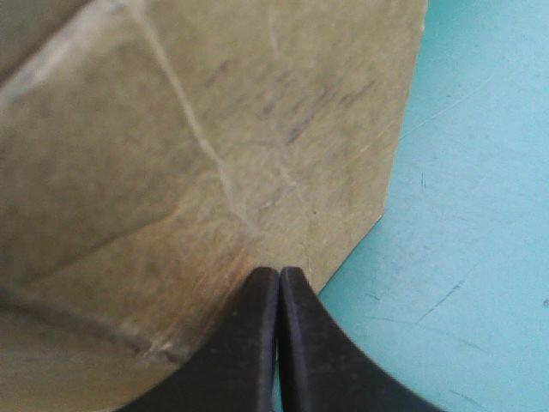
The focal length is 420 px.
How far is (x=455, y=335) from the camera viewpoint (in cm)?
19.5

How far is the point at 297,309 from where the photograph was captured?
0.093 metres

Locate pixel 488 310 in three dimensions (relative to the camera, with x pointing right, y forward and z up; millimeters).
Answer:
(99, 197, -57)

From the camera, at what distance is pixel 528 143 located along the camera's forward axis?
226 millimetres

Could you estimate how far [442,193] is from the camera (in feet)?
0.730

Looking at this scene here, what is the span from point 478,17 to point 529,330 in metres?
0.183

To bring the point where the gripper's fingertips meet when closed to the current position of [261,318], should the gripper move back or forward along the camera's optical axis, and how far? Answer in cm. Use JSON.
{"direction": "back", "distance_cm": 3.3}

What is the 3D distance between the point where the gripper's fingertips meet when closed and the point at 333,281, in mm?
96

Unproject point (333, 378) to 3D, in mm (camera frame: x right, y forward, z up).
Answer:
(10, 68, -31)

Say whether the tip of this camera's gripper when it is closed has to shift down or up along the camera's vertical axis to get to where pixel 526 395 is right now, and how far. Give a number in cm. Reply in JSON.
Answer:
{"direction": "down", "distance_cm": 5.7}

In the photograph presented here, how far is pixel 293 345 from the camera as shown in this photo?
8.0 cm

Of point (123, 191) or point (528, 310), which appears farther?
point (528, 310)

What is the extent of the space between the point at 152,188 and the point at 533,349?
0.190m

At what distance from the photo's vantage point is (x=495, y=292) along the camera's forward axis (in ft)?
0.654

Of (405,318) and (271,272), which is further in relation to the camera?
(405,318)

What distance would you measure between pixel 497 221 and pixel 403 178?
4.9cm

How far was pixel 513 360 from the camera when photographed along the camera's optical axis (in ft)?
0.613

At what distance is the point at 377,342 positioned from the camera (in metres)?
0.197

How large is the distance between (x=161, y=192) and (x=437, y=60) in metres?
0.227

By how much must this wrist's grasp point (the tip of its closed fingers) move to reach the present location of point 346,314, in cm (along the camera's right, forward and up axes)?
(3.4, 8.3, -3.0)

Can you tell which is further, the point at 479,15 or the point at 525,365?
the point at 479,15

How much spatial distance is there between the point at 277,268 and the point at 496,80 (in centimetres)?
18.9

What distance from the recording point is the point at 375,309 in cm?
20.4

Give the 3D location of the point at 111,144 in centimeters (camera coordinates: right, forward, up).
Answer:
(-2.4, 6.4, 0.6)

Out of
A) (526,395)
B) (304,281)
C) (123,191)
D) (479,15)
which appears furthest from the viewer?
(479,15)

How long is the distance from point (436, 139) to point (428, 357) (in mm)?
113

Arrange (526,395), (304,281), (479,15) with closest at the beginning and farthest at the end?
(304,281) < (526,395) < (479,15)
